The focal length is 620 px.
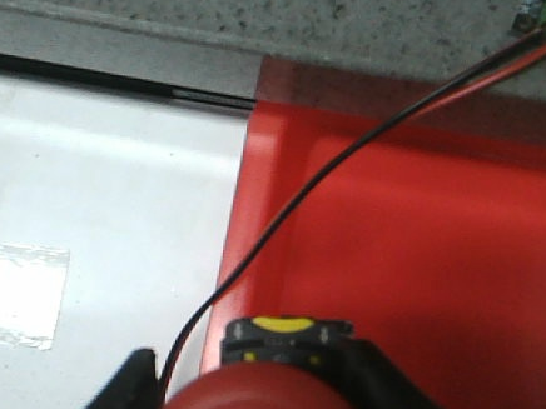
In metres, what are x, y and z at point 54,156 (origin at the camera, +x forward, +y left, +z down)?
(0.260, 0.093, -0.020)

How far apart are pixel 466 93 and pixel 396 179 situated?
9.0cm

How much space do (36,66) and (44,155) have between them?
0.129ft

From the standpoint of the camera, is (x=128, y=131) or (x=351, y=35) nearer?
(x=351, y=35)

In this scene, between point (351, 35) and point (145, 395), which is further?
point (351, 35)

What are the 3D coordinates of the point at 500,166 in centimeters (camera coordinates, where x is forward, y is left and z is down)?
(25.0, -9.0, -1.5)

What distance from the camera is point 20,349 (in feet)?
0.796

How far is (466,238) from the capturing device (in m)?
0.247

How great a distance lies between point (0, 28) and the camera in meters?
0.187

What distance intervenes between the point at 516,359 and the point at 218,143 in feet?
0.476

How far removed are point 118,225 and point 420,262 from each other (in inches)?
4.85

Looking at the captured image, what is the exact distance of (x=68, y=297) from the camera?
248 millimetres

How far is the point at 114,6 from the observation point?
169 millimetres

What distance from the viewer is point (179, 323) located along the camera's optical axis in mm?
245

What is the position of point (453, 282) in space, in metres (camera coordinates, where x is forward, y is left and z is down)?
(0.244, -0.070, 0.030)

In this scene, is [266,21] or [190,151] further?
[190,151]

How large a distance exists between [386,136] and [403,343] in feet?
0.267

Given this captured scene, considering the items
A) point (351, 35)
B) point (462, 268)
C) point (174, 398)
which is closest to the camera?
point (174, 398)

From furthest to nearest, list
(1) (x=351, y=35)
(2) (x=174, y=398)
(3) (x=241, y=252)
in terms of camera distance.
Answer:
(3) (x=241, y=252), (1) (x=351, y=35), (2) (x=174, y=398)

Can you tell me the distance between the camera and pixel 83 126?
0.859ft

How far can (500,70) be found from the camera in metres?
0.162

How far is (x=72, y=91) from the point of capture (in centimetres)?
26.6

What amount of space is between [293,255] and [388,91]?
0.090 meters
